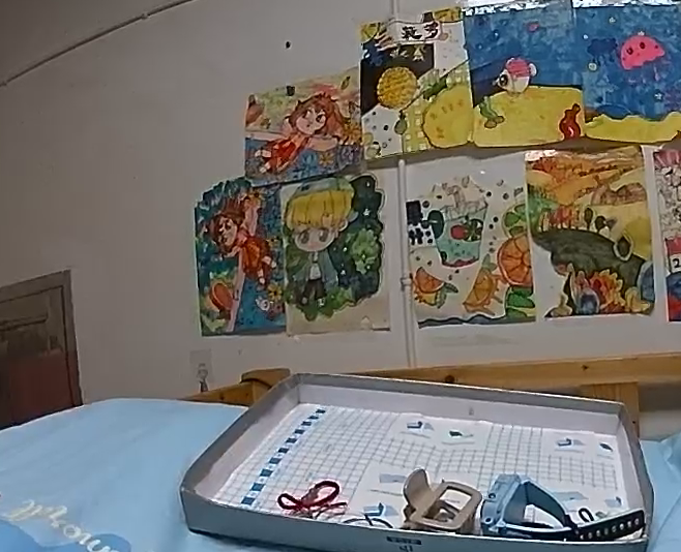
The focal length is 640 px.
The camera's distance to pixel (47, 399) is greater than its distance to pixel (418, 419) by 1.19 m.
Pixel (357, 460) appears at a camera distance of 0.54 m.
The segment joining pixel (418, 419) and pixel (454, 100) has a length of 0.95 m.
